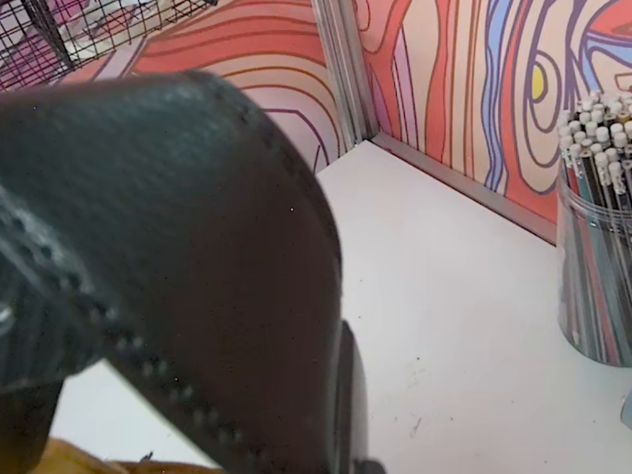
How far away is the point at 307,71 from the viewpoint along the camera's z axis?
0.709 metres

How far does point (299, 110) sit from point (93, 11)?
0.911 ft

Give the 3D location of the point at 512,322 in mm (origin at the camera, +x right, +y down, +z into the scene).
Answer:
(169, 66, 518)

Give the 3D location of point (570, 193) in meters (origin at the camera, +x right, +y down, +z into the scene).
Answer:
(0.175, -0.029, 0.401)

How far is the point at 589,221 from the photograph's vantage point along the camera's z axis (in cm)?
39.7

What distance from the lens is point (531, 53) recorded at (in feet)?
1.674

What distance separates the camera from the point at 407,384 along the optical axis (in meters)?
0.506

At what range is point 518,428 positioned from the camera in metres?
0.456

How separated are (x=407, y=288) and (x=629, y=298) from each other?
204 millimetres

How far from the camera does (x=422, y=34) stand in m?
0.611

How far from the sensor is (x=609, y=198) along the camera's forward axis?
373 millimetres

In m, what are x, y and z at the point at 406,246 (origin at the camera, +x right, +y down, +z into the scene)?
(0.093, 0.006, 0.613)

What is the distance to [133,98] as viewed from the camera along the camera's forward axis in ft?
0.259

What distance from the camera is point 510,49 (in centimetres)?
52.7
